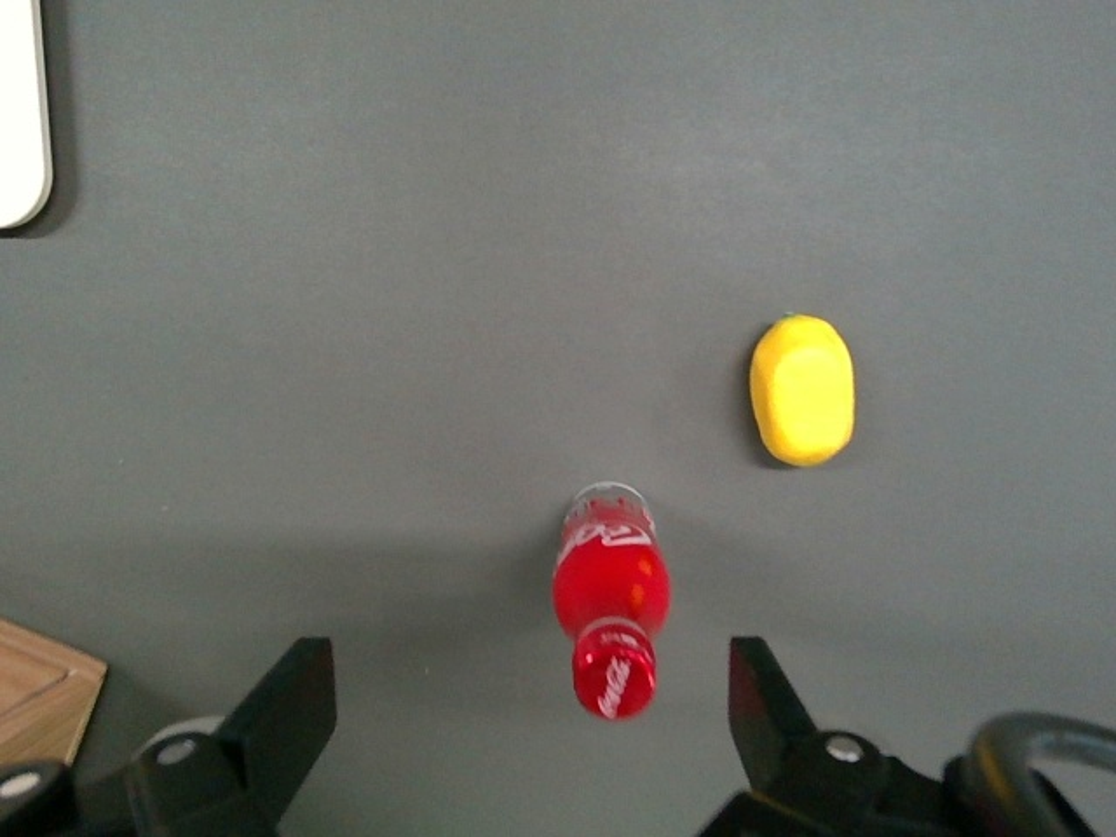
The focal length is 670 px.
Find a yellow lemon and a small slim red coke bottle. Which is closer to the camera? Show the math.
Yellow lemon: pixel (804, 396), depth: about 34.9 cm
Small slim red coke bottle: pixel (611, 571), depth: about 27.2 cm
Compare the depths: 27.2 < 34.9
Closer: small slim red coke bottle
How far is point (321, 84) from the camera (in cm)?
37.5
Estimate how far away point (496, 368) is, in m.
0.393
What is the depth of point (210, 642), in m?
0.420
